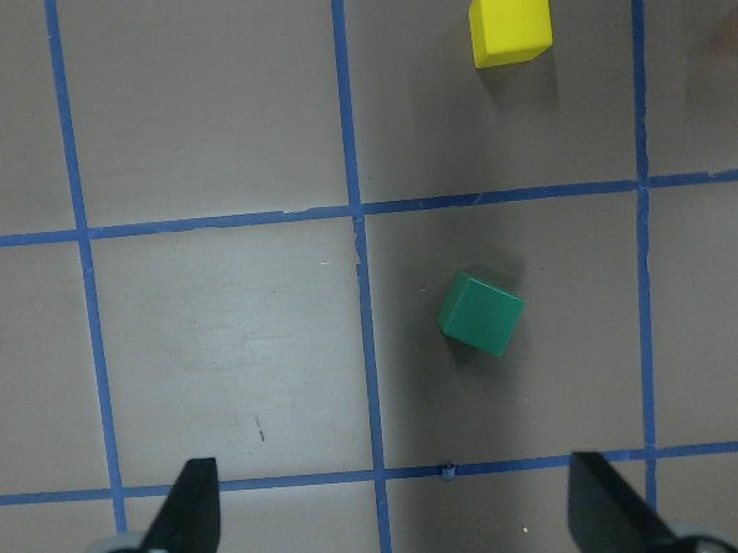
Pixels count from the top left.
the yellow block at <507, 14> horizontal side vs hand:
Right.
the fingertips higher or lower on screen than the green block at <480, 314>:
Lower.
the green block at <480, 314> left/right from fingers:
Right: 0.091 metres.
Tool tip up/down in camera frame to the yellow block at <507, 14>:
Up.
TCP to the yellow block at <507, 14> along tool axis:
0.290 metres.
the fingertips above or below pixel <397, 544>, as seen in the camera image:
Above.
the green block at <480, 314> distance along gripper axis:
0.288 metres.
